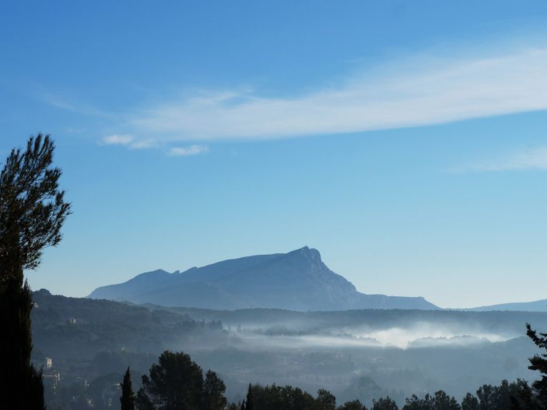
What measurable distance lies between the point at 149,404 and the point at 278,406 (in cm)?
1324

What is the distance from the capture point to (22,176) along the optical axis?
55.1 feet

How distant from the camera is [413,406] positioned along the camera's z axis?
6518 centimetres

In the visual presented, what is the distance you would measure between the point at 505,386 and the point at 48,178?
52.9m

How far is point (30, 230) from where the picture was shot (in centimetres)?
1699

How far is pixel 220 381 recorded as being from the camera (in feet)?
232

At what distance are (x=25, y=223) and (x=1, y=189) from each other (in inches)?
48.9

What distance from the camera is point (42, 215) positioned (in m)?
17.2

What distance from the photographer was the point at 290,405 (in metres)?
64.0

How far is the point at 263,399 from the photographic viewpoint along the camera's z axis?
65.5m

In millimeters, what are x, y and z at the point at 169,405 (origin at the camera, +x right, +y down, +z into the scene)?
(-10964, 21039, 67182)

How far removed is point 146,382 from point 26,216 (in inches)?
2158

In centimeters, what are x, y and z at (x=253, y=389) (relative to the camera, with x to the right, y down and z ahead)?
(-217, 2020, 7053)

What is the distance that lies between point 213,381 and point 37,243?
182ft

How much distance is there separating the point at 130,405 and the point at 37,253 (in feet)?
82.7

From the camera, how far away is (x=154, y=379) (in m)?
68.7

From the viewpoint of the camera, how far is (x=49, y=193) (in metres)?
17.5

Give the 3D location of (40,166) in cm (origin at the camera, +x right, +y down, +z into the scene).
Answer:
(-639, -107, 1746)
